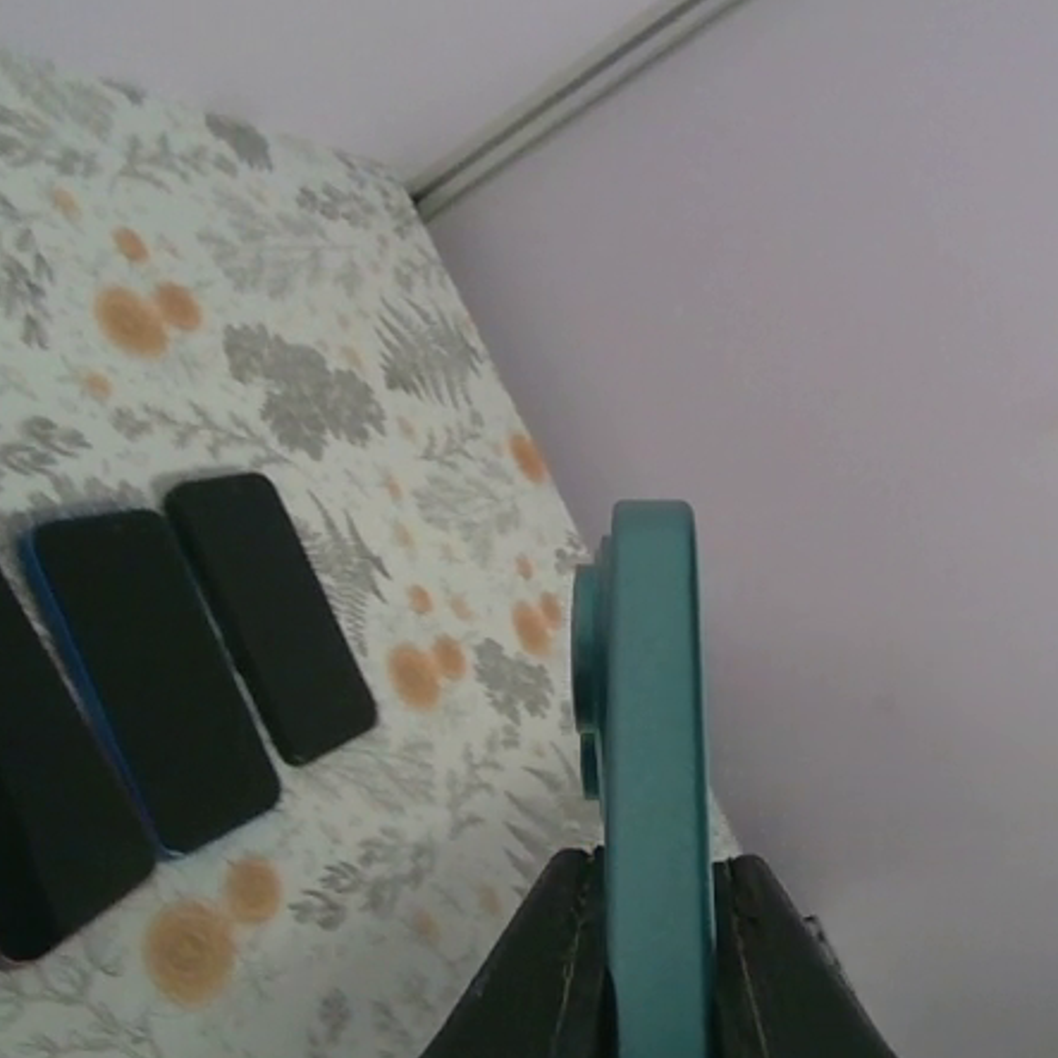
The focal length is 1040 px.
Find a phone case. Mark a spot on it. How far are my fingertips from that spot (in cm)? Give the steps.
Where the fingertips would meet: pixel (661, 906), depth ≈ 9.5 cm
Phone case: pixel (106, 569), depth ≈ 43.0 cm
Ahead = object depth - fingertip depth = 43.0 - 9.5 = 33.5 cm
Right of the fingertips ≈ -22.6 cm
Down from the fingertips ≈ -1.9 cm
Distance = √(ahead² + right² + down²) = √(33.5² + (-22.6)² + (-1.9)²) = 40.5 cm
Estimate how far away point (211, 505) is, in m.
0.500
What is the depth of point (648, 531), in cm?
9.2
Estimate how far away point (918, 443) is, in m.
0.825
